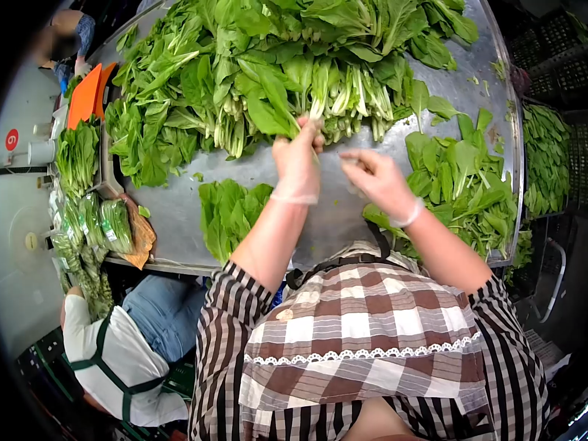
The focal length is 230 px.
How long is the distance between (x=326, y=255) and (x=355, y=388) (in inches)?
17.63

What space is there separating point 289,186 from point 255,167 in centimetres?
24.6

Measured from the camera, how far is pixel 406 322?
7.71 inches

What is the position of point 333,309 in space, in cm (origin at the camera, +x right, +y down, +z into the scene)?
(4.2, 9.9, 23.5)

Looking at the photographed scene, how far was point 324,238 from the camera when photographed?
57.9 centimetres

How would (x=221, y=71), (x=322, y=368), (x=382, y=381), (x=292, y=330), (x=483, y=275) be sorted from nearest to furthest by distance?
(x=382, y=381)
(x=322, y=368)
(x=292, y=330)
(x=483, y=275)
(x=221, y=71)

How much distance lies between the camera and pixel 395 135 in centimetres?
45.8

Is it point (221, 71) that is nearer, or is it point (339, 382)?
point (339, 382)

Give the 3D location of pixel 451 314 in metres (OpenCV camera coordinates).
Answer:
(0.163, 0.101, 0.180)

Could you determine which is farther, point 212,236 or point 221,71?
point 212,236

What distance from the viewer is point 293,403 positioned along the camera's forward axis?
147 mm

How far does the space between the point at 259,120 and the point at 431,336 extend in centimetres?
35.6

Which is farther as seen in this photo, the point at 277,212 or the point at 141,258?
the point at 141,258

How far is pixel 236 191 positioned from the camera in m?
0.50

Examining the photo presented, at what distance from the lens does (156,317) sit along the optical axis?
0.68 metres

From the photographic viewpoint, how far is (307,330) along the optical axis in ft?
0.70

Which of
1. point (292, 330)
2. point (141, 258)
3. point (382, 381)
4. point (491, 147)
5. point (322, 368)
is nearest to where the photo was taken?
point (382, 381)

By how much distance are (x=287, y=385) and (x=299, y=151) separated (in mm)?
295

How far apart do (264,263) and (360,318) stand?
6.11 inches

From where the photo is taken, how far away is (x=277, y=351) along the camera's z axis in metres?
0.20

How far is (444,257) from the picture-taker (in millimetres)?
275

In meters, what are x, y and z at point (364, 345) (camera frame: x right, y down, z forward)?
(0.065, 0.122, 0.187)

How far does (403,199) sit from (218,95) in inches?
13.35
